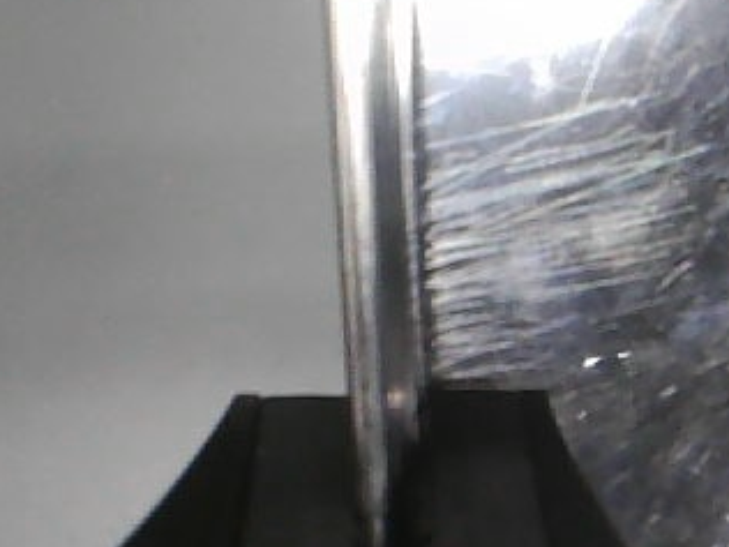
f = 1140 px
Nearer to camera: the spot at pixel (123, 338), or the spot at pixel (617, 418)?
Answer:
The spot at pixel (617, 418).
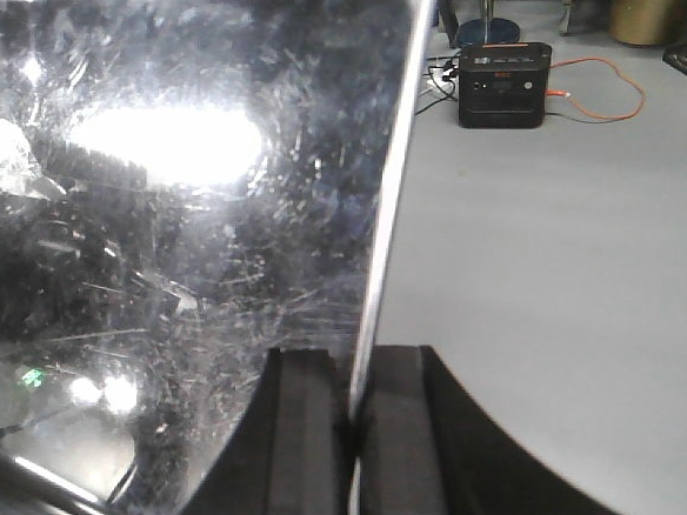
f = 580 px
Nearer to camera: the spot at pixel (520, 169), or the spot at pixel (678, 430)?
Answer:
The spot at pixel (678, 430).
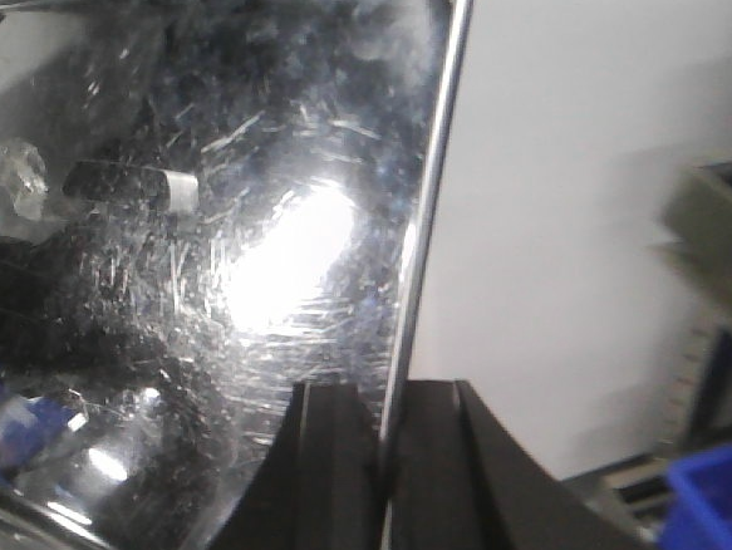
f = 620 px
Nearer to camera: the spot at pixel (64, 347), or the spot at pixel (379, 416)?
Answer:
The spot at pixel (379, 416).
